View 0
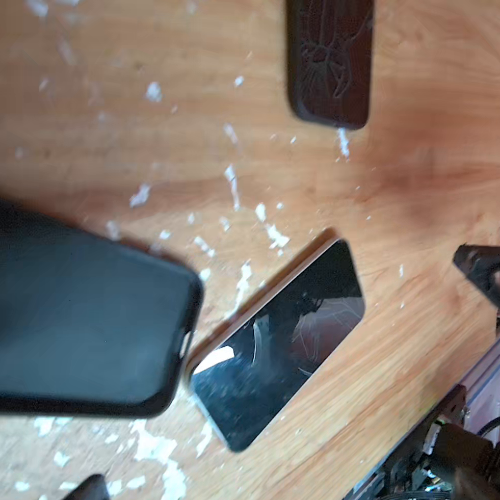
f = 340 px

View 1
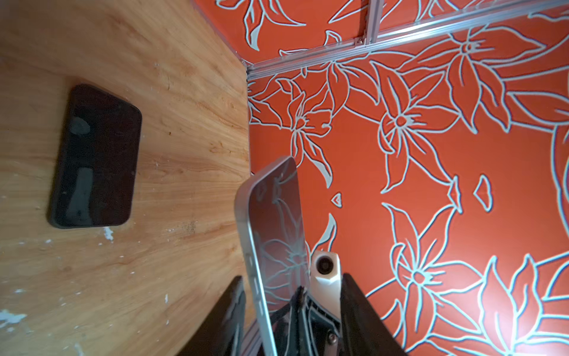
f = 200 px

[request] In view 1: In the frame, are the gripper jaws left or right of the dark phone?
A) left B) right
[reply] B
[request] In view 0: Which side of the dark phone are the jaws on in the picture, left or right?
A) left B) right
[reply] A
